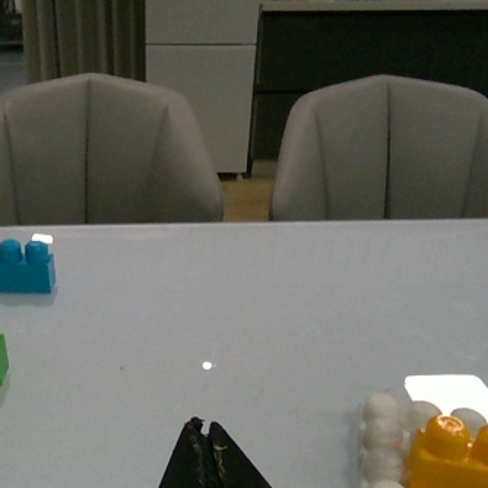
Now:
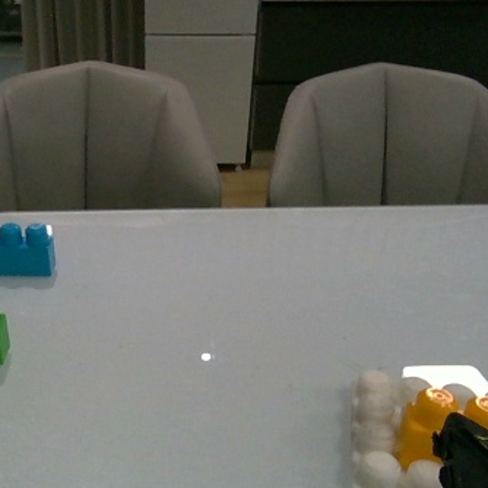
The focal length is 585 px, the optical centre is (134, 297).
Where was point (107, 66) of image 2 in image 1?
[108, 78]
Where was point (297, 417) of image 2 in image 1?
[302, 442]
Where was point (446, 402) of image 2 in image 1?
[457, 430]
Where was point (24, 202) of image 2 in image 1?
[24, 215]
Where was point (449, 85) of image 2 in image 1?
[452, 97]
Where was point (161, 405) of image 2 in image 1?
[163, 429]
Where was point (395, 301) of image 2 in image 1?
[400, 319]
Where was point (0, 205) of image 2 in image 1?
[0, 218]
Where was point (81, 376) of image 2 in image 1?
[81, 398]
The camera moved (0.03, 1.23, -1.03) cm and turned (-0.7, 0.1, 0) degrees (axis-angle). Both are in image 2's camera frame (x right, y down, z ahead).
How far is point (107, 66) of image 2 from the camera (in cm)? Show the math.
Same point in image 1: (108, 78)
Lens distortion: small
Without the rotation = (108, 78) rotated by (0.7, -0.1, 0) degrees = (107, 70)
Shift in y = 70 - 66 = 4 px, too small to triangulate
Depth by eye: about 105.1 cm
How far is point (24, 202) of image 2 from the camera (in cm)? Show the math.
Same point in image 1: (24, 215)
Lens distortion: small
Without the rotation = (24, 215) rotated by (0.7, -0.1, 0) degrees = (23, 208)
Shift in y = 208 - 202 = 6 px, too small to triangulate
Depth by eye: about 107.0 cm
